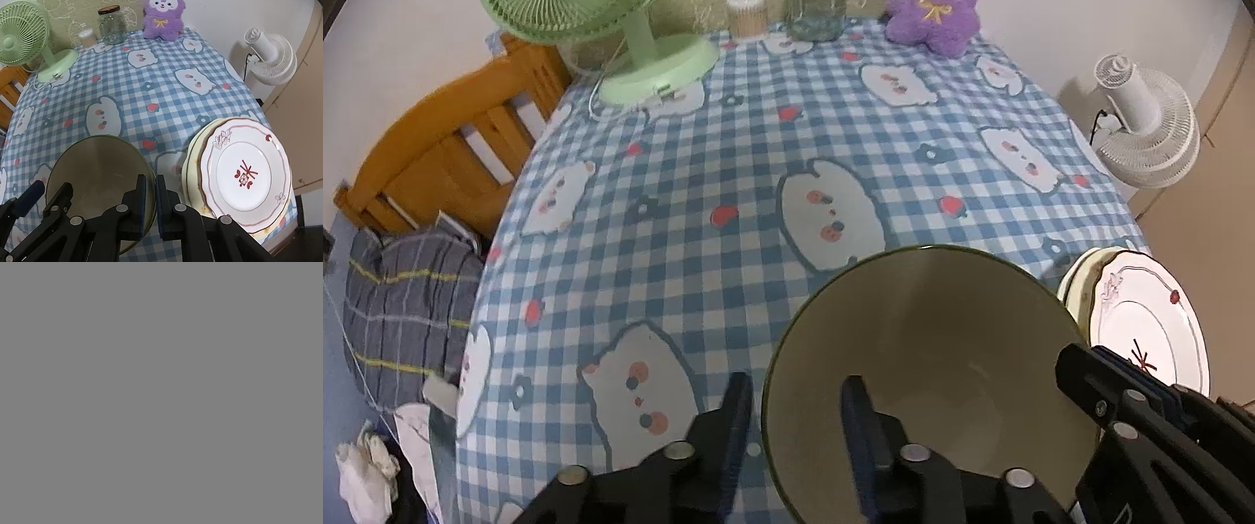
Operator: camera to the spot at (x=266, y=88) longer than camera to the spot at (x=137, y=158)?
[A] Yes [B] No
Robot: A
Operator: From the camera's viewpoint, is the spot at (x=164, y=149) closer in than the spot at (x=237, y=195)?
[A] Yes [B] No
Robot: B
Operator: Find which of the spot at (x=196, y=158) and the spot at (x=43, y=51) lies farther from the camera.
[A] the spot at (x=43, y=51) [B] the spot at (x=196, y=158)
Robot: A
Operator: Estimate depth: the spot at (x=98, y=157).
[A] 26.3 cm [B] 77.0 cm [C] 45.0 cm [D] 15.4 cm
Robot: D
